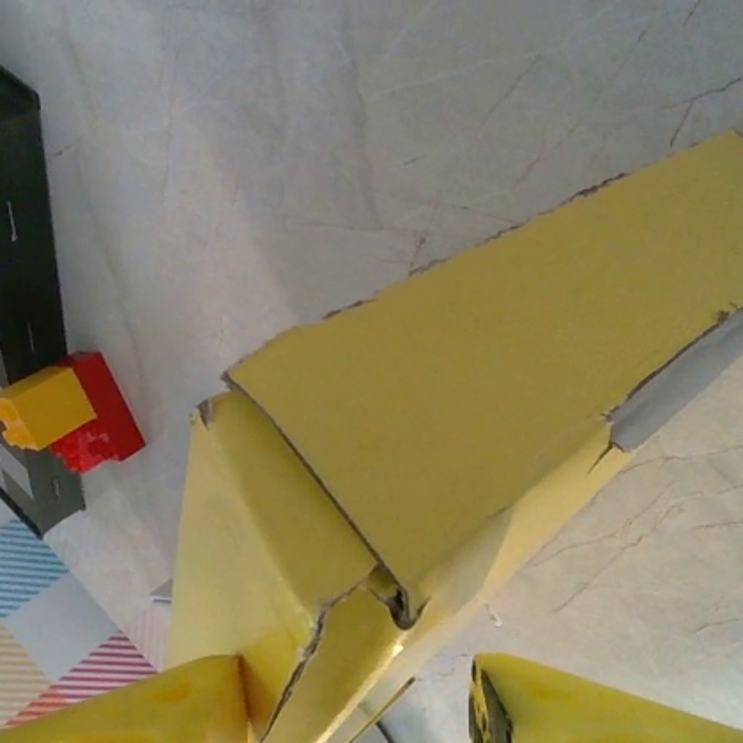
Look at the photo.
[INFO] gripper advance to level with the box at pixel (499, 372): 1.2cm
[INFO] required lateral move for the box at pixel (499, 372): right
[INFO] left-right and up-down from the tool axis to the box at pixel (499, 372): right 1.7cm, up 4.1cm
